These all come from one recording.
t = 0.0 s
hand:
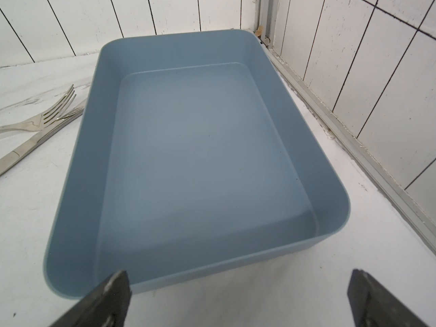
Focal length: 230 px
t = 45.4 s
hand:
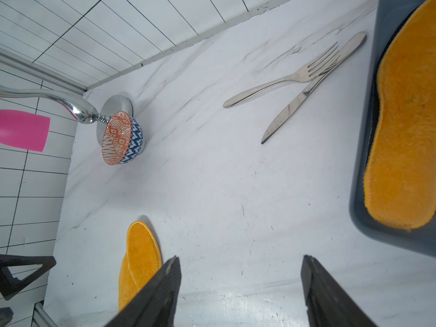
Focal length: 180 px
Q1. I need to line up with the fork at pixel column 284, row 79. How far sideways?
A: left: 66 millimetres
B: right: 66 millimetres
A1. B

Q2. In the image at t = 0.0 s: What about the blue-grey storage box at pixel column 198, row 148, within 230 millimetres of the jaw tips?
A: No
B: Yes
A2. B

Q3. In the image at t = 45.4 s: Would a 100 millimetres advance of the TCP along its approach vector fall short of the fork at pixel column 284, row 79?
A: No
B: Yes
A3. B

